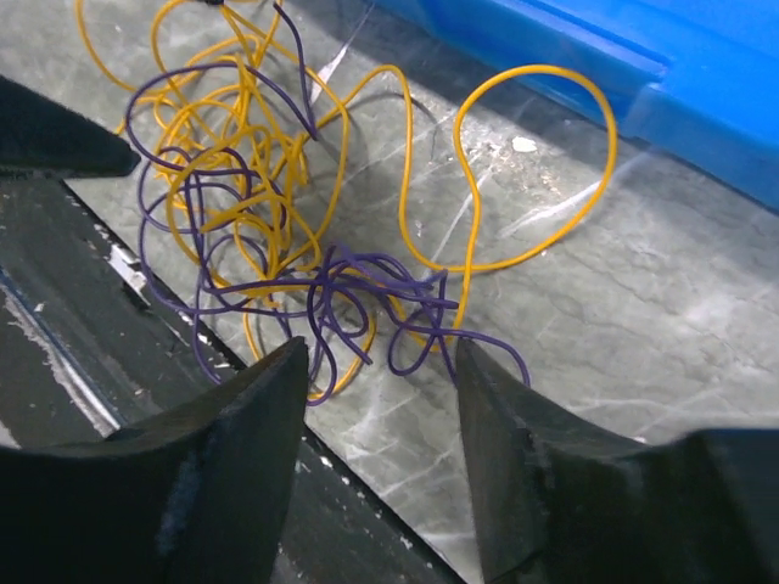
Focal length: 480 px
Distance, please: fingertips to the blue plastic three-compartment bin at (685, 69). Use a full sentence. The distance from the fingertips to the blue plastic three-compartment bin at (685, 69) is 4.1 in.
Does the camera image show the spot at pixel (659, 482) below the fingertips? Yes.
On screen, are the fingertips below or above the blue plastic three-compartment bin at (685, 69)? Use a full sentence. The fingertips appear below the blue plastic three-compartment bin at (685, 69) in the camera image.
